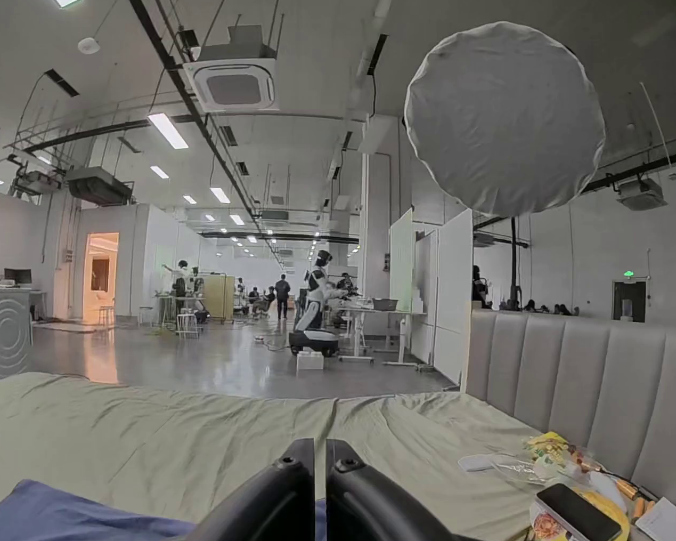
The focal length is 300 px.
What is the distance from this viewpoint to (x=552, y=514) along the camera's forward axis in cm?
28.0

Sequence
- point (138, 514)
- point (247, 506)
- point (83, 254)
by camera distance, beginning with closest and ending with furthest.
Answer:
point (247, 506), point (138, 514), point (83, 254)

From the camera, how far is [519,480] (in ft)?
1.52

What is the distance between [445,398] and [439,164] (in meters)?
0.96

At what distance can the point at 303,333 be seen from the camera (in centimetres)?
411.8

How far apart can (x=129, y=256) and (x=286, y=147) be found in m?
4.65

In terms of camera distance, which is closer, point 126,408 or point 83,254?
point 126,408

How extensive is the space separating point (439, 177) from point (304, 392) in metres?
2.17

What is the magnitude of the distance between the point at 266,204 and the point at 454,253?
6.24 metres

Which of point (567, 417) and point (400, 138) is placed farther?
point (400, 138)

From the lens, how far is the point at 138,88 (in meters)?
3.99

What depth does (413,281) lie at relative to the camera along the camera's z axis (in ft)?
12.97

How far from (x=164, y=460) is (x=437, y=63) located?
1.52 metres

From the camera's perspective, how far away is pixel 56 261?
5.04 meters

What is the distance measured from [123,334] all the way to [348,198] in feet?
19.50

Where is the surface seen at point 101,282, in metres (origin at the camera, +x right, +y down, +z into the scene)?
(-5.812, 0.086, 5.979)

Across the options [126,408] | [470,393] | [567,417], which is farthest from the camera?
[470,393]

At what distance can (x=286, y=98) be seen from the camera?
219.32 inches

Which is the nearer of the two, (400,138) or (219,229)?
(400,138)

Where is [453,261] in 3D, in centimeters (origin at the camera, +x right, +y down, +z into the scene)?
(122.9, -11.9, 310.9)

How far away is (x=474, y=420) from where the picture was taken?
2.674 feet

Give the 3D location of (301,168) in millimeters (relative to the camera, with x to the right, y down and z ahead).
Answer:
(-950, -2784, 7962)

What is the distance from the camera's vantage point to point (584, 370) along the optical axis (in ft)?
1.89
